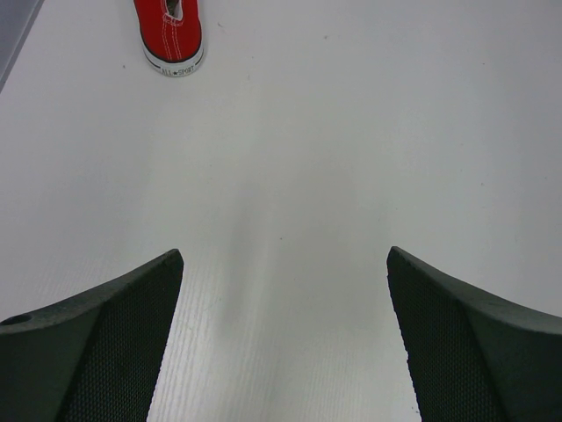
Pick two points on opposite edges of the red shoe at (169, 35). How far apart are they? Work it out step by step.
Actual size ≈ 6.1 cm
Endpoints: (142, 40), (201, 31)
Size in pixels = √((201 - 142)² + (40 - 31)²) = 60 px
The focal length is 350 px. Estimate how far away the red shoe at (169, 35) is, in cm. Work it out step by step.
Depth = focal length × actual size / size in pixels = 350 × 6.1 / 60 = 35.6 cm
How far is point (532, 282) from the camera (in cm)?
37.7
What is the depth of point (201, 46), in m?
0.376
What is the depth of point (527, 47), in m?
0.466
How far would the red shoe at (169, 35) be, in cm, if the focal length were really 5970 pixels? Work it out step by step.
Depth = focal length × actual size / size in pixels = 5970 × 6.1 / 60 = 607.0 cm
